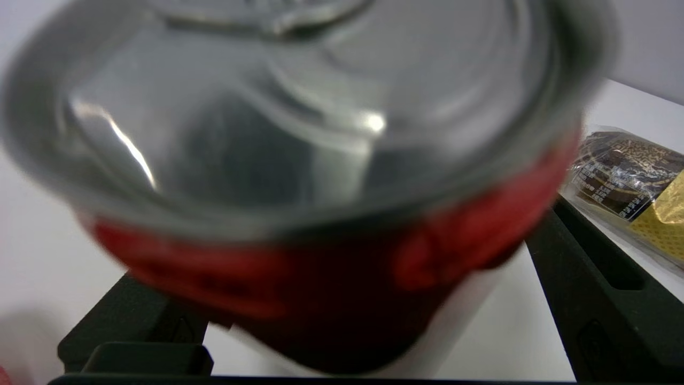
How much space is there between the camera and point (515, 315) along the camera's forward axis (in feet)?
0.517

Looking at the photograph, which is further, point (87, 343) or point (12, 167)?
point (12, 167)

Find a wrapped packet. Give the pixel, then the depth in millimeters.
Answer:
(625, 182), 163 millimeters

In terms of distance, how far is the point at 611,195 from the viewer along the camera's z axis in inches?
6.55

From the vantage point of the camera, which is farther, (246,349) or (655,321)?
(246,349)

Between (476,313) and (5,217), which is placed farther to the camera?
(5,217)

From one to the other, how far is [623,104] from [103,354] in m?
0.289

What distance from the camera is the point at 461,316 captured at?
0.154 m

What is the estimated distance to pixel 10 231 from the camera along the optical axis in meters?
0.215

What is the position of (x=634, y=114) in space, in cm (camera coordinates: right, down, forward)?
(18.4, -5.1, 21.8)

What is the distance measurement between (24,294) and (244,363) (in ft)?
0.451

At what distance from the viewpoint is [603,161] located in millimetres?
171

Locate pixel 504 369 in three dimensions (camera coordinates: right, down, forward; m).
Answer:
(0.067, 0.074, 0.146)

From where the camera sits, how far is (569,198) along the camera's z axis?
7.33 inches

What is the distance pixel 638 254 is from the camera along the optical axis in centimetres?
16.8

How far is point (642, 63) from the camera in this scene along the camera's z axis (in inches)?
8.54

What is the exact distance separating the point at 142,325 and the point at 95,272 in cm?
16.6

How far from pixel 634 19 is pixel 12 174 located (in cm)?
42.1
